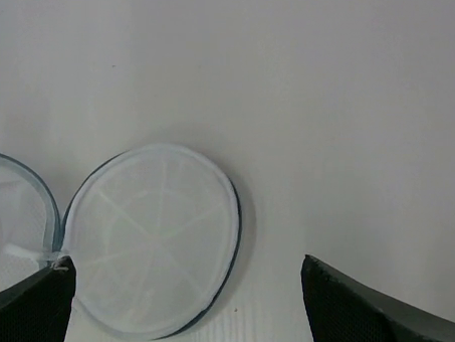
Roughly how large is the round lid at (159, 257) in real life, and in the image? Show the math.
Actual span ≈ 16.4 cm
Opposite edges: (131, 151), (179, 330)
Span in the image = √((179 - 131)² + (330 - 151)²) = 185 px
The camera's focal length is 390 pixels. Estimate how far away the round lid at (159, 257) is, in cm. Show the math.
Distance from the camera = focal length × actual span / span in the image = 390 × 16.4 / 185 = 34.6 cm
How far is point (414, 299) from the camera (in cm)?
24.3
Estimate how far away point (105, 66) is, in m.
0.424
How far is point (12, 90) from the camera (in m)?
0.485
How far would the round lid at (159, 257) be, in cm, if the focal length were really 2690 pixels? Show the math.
Distance from the camera = focal length × actual span / span in the image = 2690 × 16.4 / 185 = 238.5 cm
